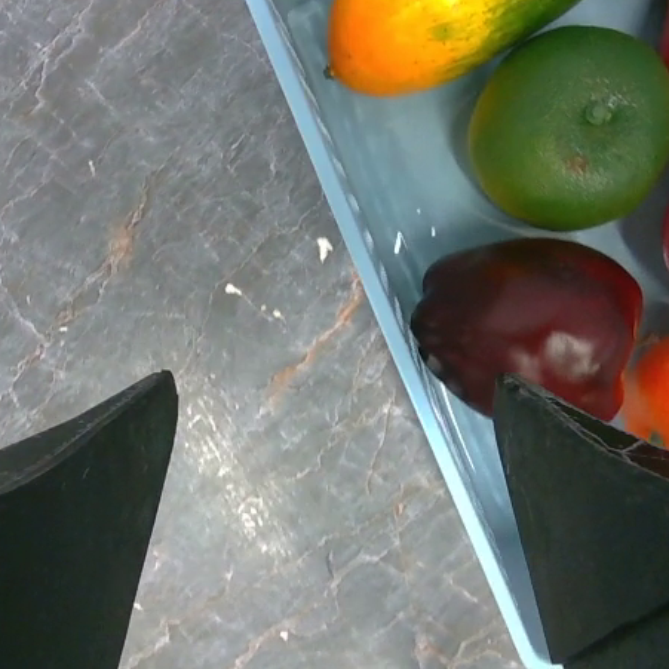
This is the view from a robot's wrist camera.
If the robot pushed the orange-yellow mango seen at (451, 8) sideways toward the green fruit seen at (576, 123), would it push to the right or left, as seen by the camera?
Right.
Would pushing the orange-yellow mango seen at (451, 8) to the left, as seen from the camera, move it toward the green fruit seen at (576, 123)?
No.
A graduated filter darkens the photo progressively toward its top edge. Which of the orange-yellow mango seen at (451, 8) or the green fruit seen at (576, 123) gets darkened more?
The orange-yellow mango.
